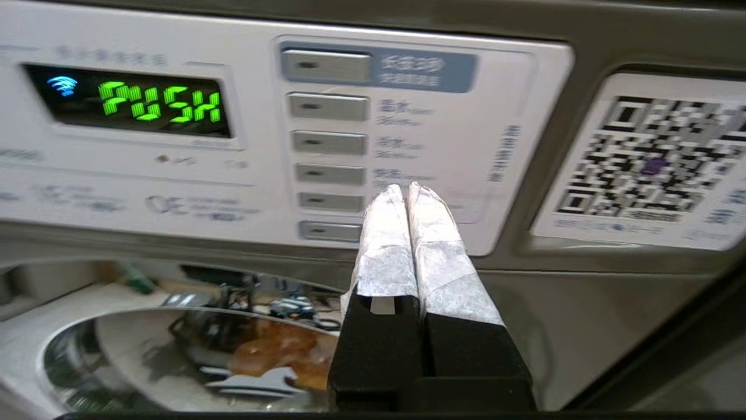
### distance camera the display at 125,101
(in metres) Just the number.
0.140

